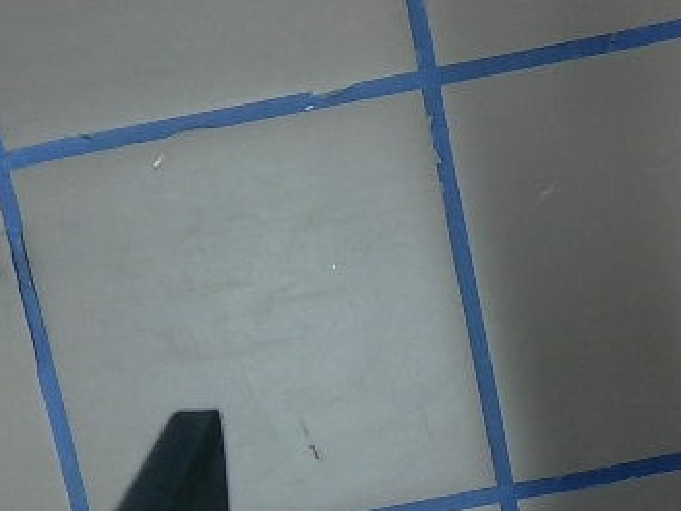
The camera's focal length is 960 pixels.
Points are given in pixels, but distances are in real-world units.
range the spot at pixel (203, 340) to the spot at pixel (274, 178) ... 9.9 cm.
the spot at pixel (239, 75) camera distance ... 52.9 cm.
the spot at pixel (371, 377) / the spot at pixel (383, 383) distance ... 0.8 cm.
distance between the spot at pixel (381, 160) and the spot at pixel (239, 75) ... 9.1 cm.
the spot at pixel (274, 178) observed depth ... 53.5 cm.
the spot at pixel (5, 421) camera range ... 56.8 cm.
